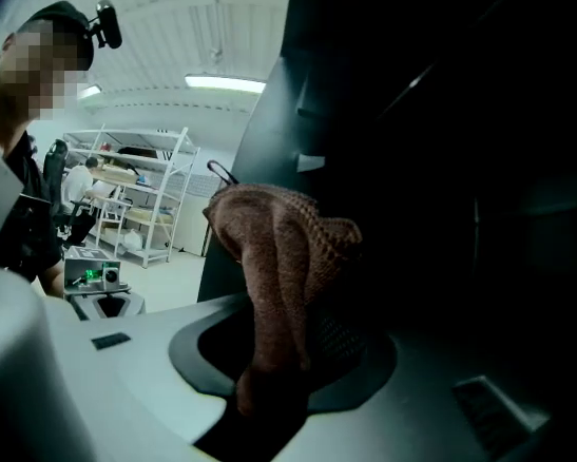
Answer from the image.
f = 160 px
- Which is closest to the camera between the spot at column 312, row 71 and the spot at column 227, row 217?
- The spot at column 227, row 217.
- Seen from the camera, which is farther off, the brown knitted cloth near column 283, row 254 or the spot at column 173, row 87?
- The spot at column 173, row 87.
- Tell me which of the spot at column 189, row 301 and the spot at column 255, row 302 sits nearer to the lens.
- The spot at column 255, row 302.
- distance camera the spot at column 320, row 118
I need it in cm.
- 12.1 centimeters.
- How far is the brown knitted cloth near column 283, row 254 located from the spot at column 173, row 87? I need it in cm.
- 340.7 centimeters.
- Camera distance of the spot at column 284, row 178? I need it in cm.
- 12.0 centimeters.
